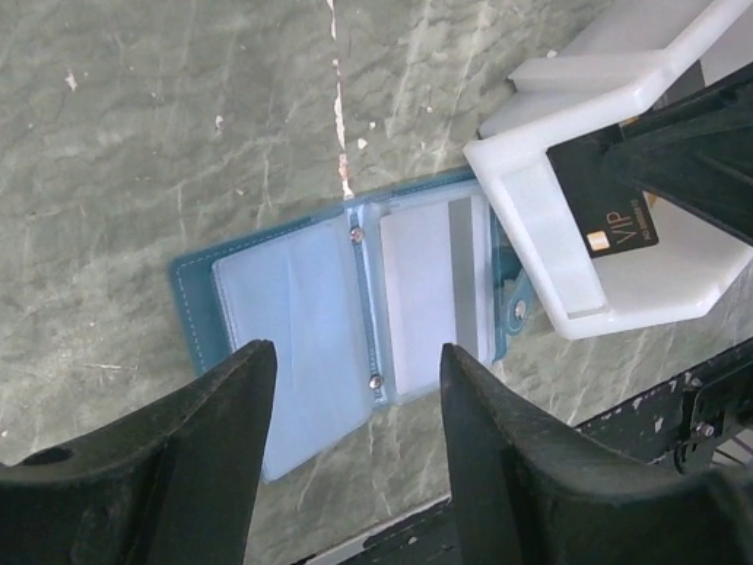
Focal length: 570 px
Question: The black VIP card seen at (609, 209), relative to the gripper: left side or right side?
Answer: right

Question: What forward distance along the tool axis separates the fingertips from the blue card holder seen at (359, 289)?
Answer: approximately 7.1 centimeters

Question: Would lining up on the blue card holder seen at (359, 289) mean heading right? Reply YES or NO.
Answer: NO

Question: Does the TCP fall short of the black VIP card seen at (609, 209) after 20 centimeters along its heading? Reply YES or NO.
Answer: NO

